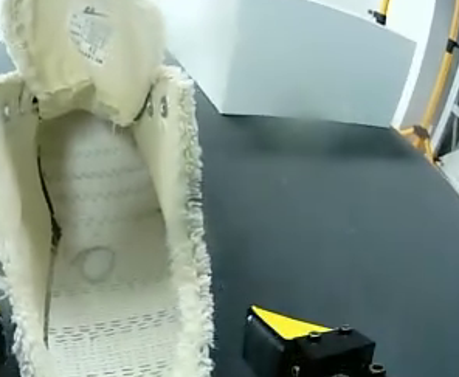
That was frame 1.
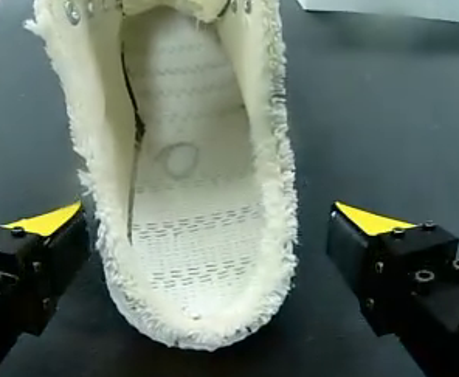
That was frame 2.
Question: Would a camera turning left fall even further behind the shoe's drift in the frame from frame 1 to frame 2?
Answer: Yes.

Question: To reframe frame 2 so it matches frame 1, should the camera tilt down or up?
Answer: Up.

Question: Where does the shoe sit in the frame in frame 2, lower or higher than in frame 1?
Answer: Higher.

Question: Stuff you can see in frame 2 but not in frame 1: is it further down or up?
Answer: Down.

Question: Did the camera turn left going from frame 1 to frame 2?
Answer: Yes.

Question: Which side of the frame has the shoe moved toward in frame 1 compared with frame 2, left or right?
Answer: Left.

